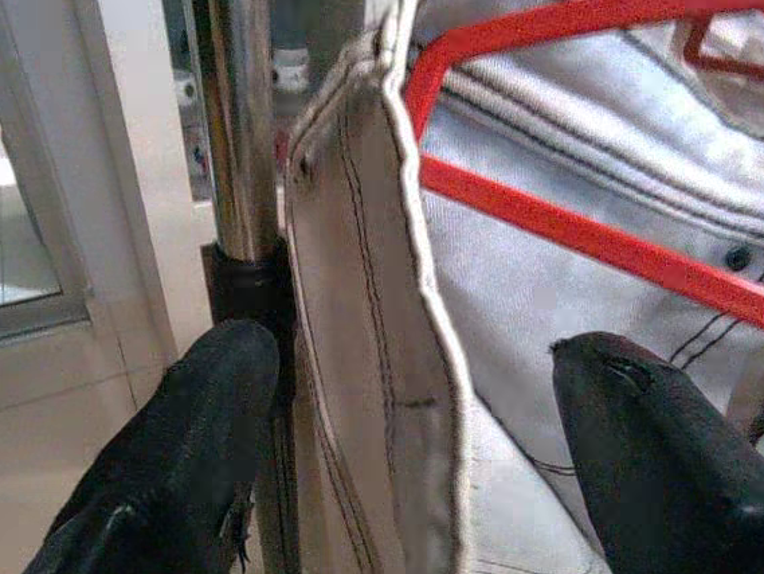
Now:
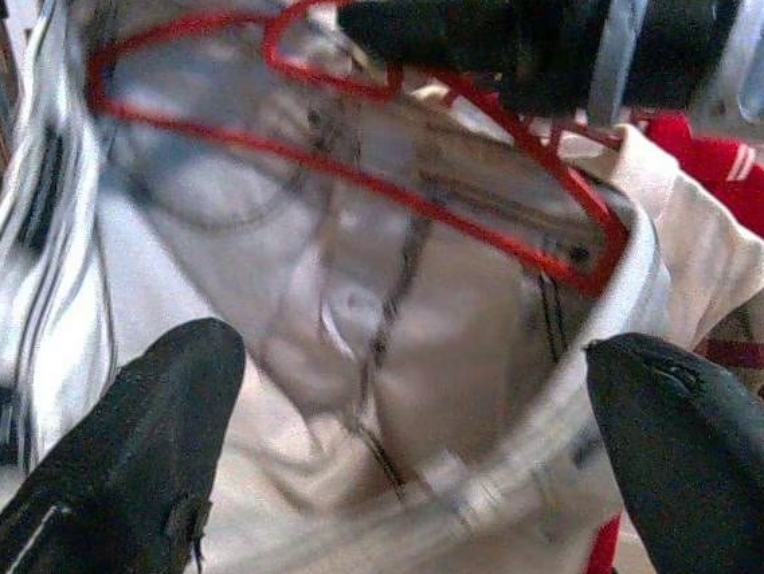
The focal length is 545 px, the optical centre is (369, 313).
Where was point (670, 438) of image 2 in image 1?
on the gripper
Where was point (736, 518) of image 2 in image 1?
on the gripper
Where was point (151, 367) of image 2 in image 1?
on the gripper
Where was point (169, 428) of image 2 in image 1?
on the gripper
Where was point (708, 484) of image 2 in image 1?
on the gripper
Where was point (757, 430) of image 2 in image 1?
on the gripper
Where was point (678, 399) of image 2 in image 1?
on the gripper
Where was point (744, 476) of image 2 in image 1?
on the gripper
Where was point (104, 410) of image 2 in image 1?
on the gripper
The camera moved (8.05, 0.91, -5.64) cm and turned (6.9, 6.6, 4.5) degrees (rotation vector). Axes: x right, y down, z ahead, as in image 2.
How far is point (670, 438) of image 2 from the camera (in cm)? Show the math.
Same point in image 1: it moves with the camera, so can't triangulate
Estimated depth ≈ 7.7 cm
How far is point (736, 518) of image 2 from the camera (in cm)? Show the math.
Same point in image 1: it moves with the camera, so can't triangulate
Estimated depth ≈ 6.6 cm
